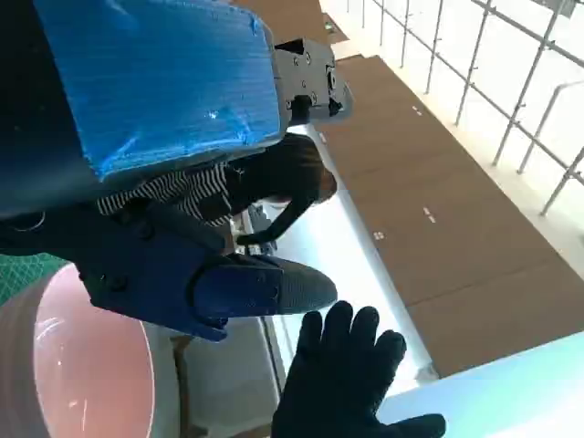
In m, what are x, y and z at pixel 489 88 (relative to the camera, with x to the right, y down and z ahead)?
(1.618, -1.078, 2.886)

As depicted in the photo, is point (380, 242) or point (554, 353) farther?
point (380, 242)

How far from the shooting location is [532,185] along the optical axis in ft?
8.51

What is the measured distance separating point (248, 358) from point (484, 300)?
4.318 feet

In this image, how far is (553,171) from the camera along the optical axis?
245.9 centimetres

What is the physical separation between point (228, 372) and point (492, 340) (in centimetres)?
134.1

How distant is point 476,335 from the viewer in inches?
73.15

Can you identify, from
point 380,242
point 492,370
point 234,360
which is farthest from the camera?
point 380,242

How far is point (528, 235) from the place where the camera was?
213.0 centimetres

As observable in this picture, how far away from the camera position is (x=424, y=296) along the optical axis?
2.02 meters

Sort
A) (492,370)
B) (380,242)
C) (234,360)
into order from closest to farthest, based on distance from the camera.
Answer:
(492,370) < (234,360) < (380,242)

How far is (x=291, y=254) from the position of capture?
8.360 ft

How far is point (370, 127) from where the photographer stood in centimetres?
283.4

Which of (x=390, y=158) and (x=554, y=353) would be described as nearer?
(x=554, y=353)

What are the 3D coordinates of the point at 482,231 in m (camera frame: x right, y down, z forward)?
(1.178, 0.061, 2.188)

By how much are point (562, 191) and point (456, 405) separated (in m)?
2.23

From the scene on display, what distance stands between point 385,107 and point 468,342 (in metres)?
1.92

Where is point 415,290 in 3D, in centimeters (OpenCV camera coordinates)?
(71.7, 39.8, 205.0)

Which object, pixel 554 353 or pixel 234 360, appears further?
pixel 234 360

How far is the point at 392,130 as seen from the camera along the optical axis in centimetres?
277.6

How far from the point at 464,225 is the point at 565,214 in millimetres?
763

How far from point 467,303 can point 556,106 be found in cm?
156.1

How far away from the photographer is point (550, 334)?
1807 millimetres
